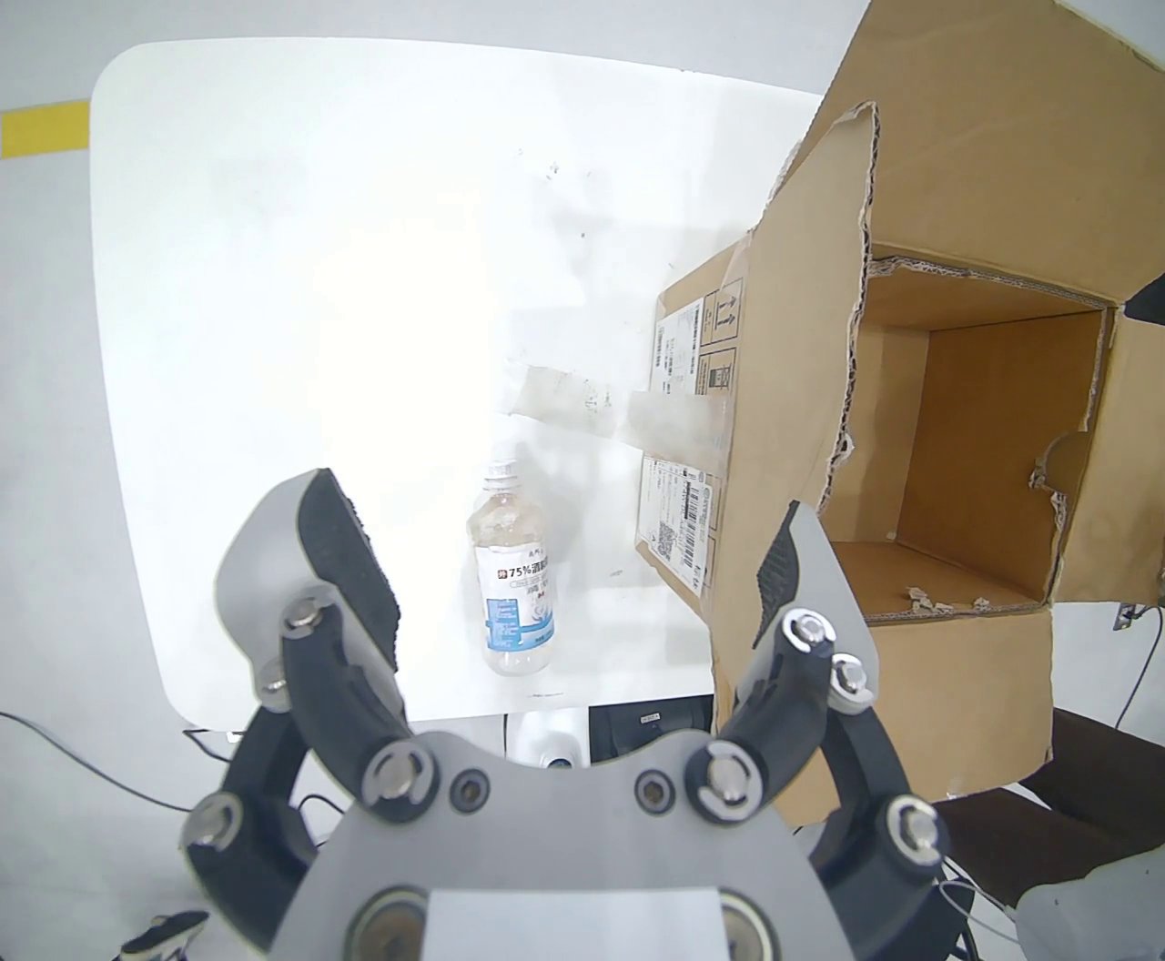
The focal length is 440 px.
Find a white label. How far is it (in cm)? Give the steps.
Location: (511, 575)
Edge pixels: (510, 547), (521, 649)
Span in the image = √((521 − 510)² + (649 − 547)²) = 103 px
Physical span ≈ 8.7 cm
Distance from the camera = focal length × physical span / span in the image = 440 × 8.7 / 103 = 37.2 cm
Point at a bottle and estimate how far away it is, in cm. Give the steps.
Location: (507, 529)
Edge pixels: (497, 445), (520, 674)
Span in the image = √((520 − 497)² + (674 − 445)²) = 230 px
Physical span ≈ 19.8 cm
Distance from the camera = focal length × physical span / span in the image = 440 × 19.8 / 230 = 37.9 cm
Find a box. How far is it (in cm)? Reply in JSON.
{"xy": [932, 365], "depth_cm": 42.9}
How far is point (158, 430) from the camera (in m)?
0.344
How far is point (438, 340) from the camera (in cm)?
36.4
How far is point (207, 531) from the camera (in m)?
0.365
